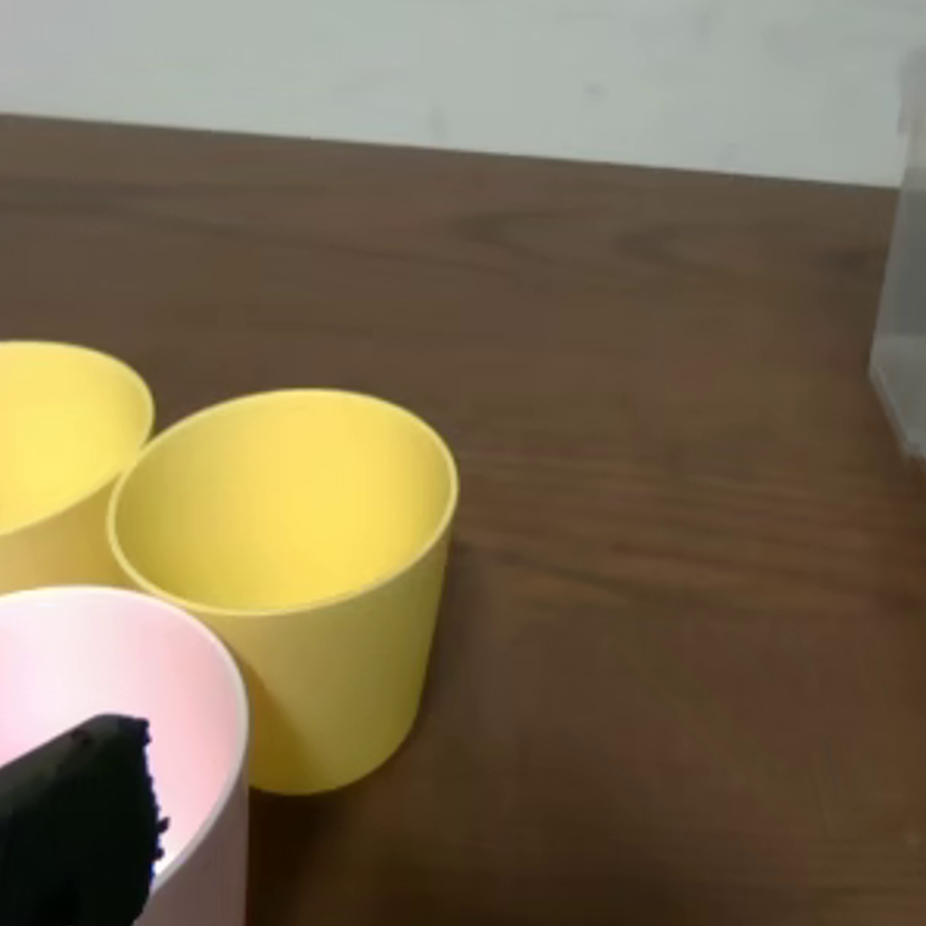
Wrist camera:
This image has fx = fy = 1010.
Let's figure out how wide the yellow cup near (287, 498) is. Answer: 6.3 cm
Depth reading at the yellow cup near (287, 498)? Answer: 27.4 cm
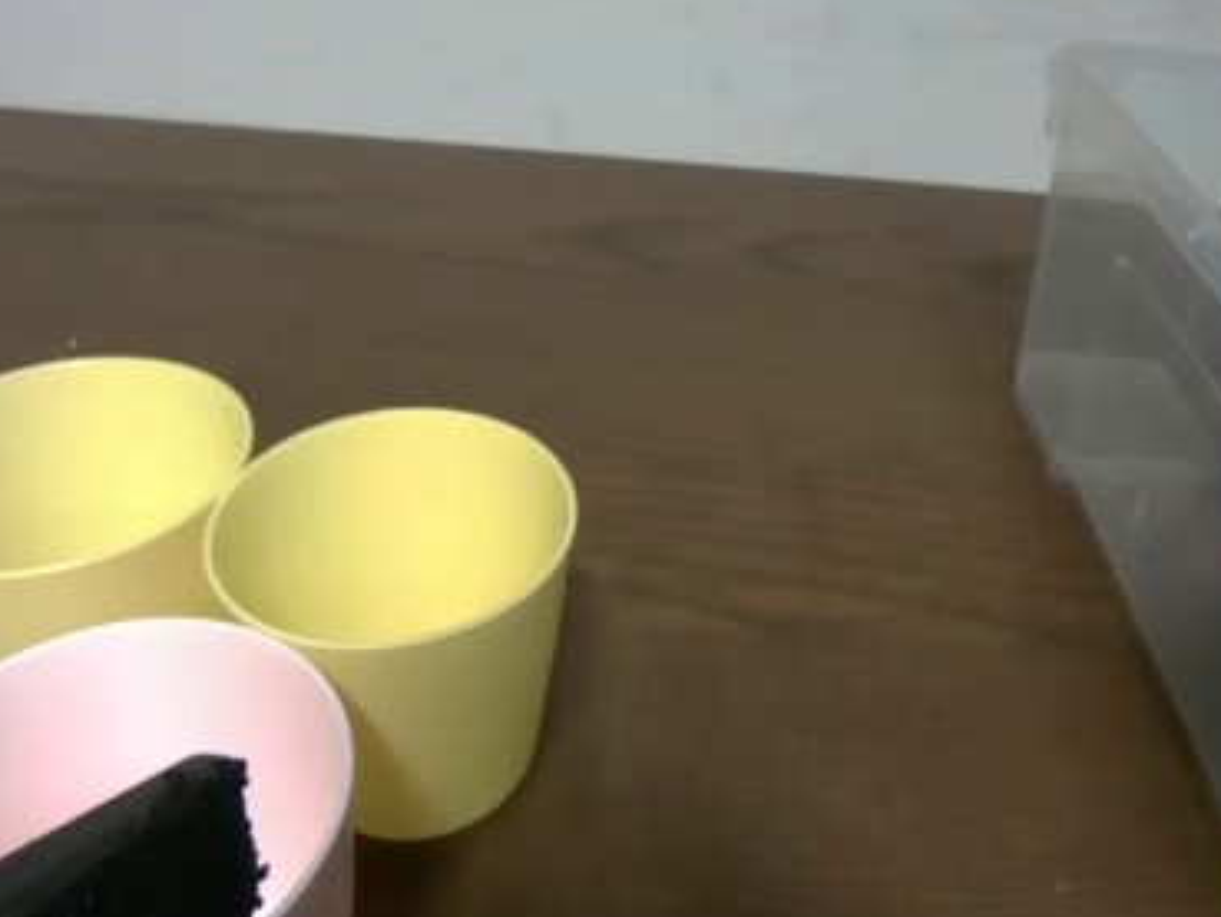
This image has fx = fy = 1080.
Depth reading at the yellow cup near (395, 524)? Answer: 27.4 cm
